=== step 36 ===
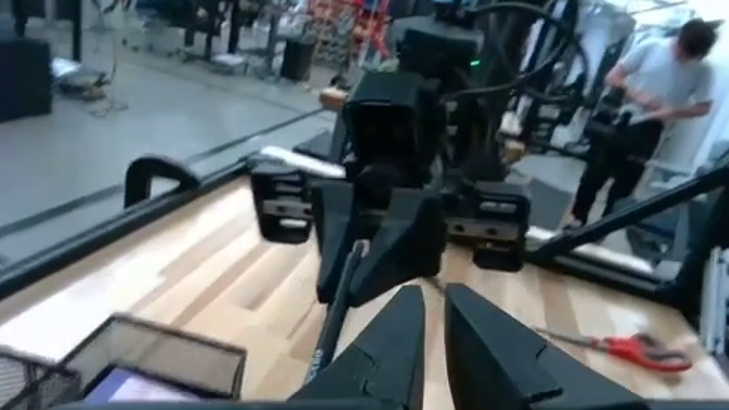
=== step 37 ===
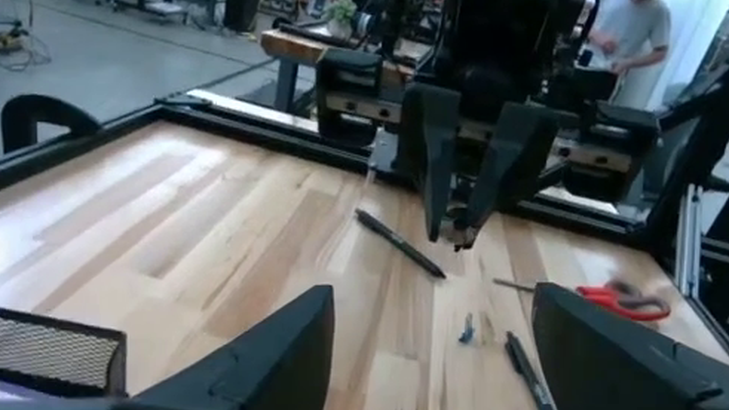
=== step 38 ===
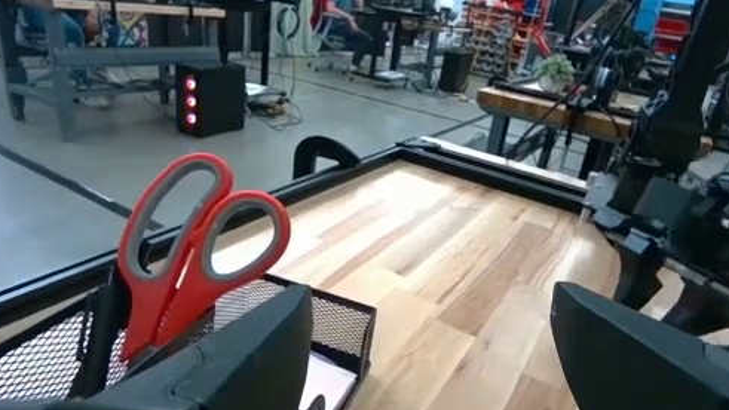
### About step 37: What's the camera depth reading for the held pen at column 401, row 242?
1.7 ft.

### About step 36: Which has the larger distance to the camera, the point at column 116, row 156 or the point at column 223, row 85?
The point at column 223, row 85.

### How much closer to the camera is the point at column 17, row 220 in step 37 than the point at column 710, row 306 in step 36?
0.7 ft.

